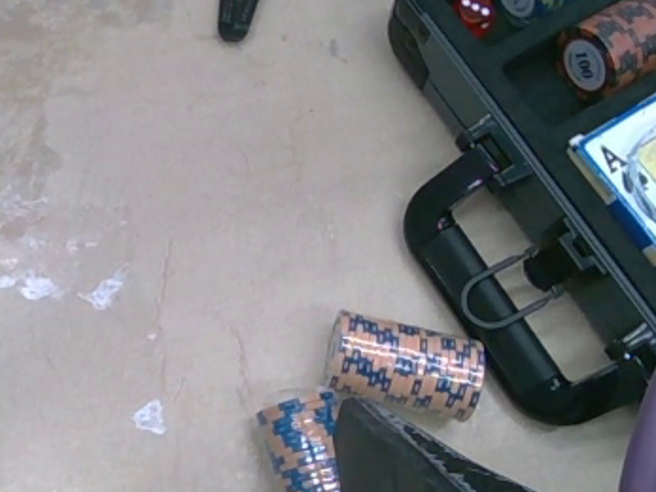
Prompt: The surface at (624, 360) is how far from the camera, in inches? Return JSON.
Response: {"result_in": 16.0}

Prompt: The surface at (76, 398) is how far from the camera, in inches? Return JSON.
Response: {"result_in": 15.7}

Prompt: The surface at (51, 235) is how far from the camera, in inches? Return JSON.
Response: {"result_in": 16.7}

Prompt: The surface at (199, 167) is how far from the camera, in inches? Return JSON.
Response: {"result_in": 17.7}

Prompt: The surface at (91, 313) is how far from the camera, in inches? Return JSON.
Response: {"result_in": 16.3}

Prompt: The surface at (426, 40) is how far from the camera, in inches? Return JSON.
Response: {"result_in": 17.5}

